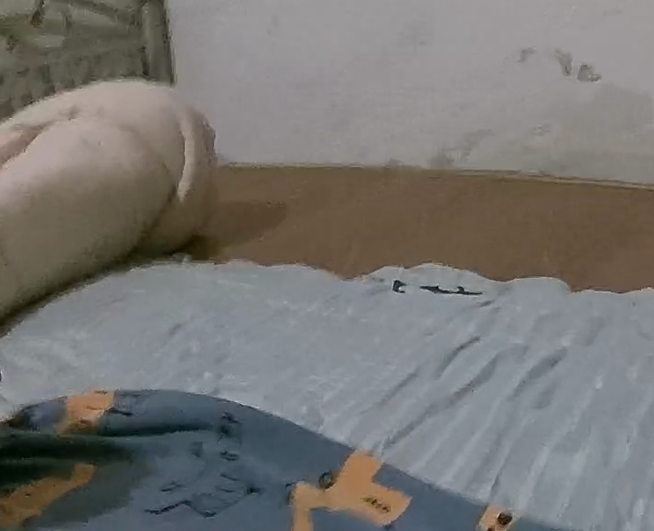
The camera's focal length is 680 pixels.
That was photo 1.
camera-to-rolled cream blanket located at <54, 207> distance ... 0.755m
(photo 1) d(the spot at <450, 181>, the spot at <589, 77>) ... 0.331m
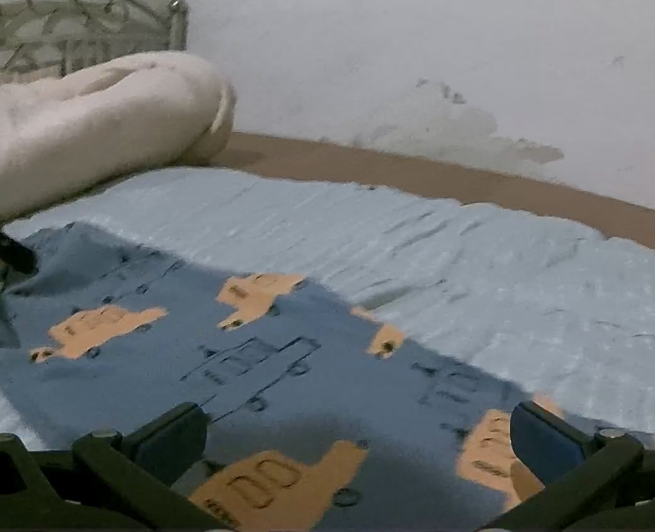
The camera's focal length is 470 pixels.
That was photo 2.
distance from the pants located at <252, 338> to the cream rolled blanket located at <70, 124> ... 0.548m
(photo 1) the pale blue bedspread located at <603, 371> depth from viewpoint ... 0.375m
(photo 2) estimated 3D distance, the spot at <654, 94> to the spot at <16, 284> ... 1.435m
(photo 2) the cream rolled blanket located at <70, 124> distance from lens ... 0.615m
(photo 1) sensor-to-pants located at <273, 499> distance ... 0.304m
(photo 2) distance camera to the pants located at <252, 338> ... 0.275m
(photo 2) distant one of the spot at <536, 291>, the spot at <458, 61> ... the spot at <458, 61>
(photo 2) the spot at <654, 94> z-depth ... 1.022m
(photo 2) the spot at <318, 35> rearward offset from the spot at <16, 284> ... 1.194m
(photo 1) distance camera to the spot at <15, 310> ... 0.741m
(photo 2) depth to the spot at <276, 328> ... 0.288m
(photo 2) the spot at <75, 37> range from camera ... 1.369m
